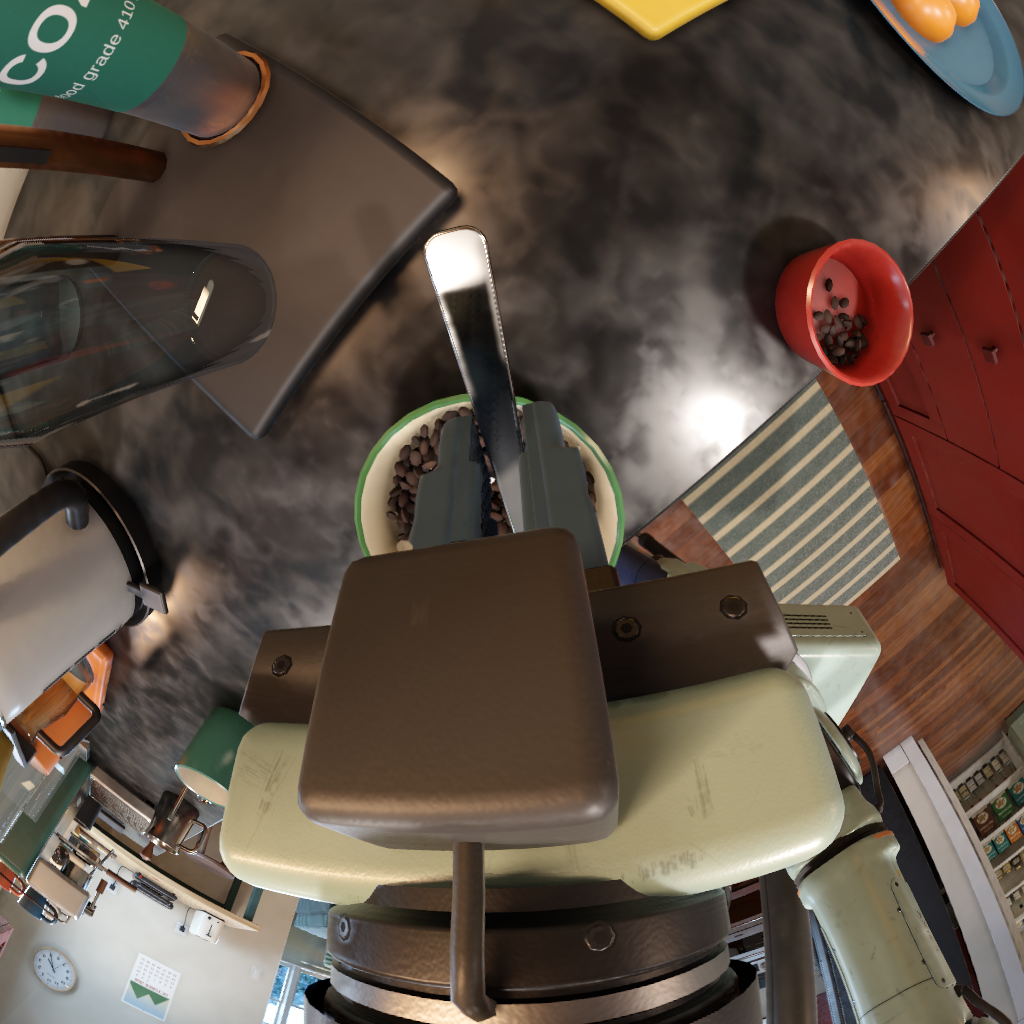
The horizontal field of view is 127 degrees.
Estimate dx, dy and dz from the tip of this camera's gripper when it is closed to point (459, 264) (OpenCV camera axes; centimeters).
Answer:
(-1.2, -4.3, -4.6)

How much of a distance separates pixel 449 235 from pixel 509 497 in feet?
0.300

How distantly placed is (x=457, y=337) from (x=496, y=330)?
0.011 meters

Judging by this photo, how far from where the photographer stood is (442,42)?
170 millimetres

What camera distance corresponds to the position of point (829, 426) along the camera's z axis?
1.144m

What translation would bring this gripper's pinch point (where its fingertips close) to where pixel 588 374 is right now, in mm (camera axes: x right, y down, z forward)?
(47, -57, 104)

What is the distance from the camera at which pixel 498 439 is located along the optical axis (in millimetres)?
149

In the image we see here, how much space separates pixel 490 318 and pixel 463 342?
11 mm

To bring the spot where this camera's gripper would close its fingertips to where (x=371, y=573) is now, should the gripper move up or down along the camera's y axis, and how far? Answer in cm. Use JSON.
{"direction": "down", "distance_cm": 3.1}

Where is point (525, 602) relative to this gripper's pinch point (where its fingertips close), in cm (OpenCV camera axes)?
(0.4, 3.3, -10.8)

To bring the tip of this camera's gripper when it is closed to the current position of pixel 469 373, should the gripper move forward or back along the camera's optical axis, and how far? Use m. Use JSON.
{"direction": "back", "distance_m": 0.024}

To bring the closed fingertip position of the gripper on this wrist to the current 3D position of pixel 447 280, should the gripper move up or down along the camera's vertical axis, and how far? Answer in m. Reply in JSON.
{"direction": "up", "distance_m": 0.039}

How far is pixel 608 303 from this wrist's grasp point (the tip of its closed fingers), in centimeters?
14.0

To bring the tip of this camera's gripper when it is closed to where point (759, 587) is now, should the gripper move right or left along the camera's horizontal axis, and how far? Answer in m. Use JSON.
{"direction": "right", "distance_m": 0.043}

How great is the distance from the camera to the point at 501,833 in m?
0.034

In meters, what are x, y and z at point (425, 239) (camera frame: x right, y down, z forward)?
(-0.050, -0.156, 0.229)

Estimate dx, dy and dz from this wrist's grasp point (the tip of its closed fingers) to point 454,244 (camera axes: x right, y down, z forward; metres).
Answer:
(-0.013, -0.047, -0.050)

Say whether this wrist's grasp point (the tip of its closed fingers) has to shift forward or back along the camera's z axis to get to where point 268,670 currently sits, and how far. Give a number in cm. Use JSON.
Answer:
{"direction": "back", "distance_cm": 8.3}

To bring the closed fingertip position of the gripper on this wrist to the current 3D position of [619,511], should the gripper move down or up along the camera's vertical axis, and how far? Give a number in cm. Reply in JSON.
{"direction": "down", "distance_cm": 2.3}

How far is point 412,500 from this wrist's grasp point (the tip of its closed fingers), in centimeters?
12.0
